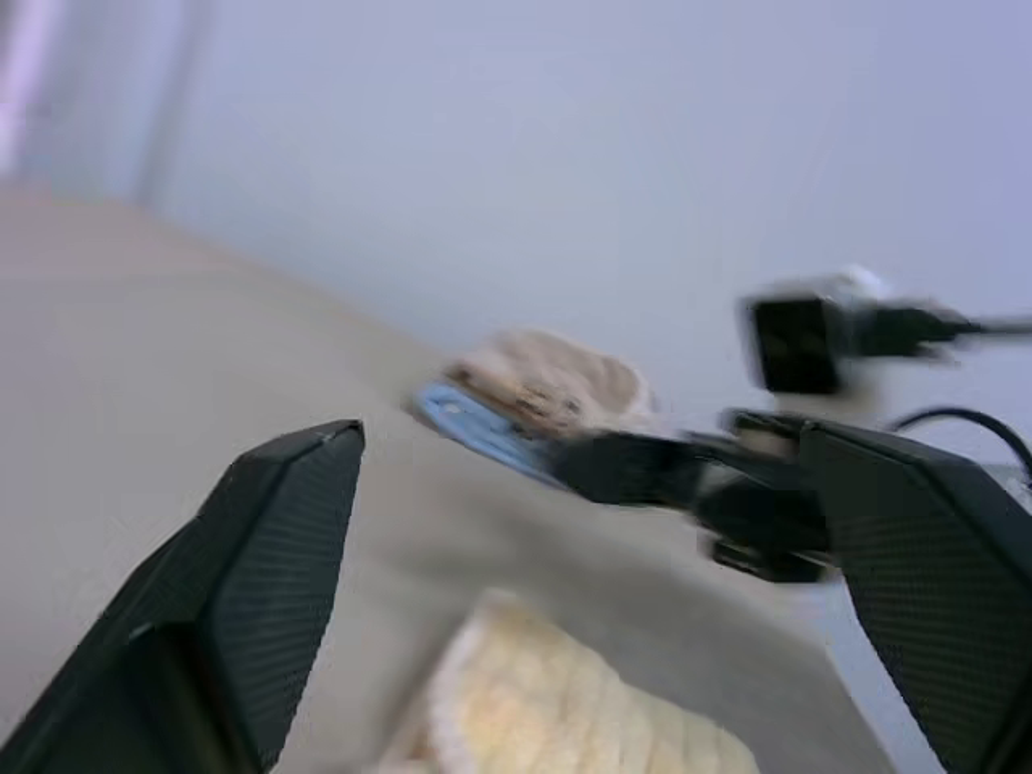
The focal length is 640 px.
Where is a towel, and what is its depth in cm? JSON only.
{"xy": [457, 415], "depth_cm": 46.1}
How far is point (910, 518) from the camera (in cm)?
7.5
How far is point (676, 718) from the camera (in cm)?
23.8
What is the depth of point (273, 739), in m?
0.069
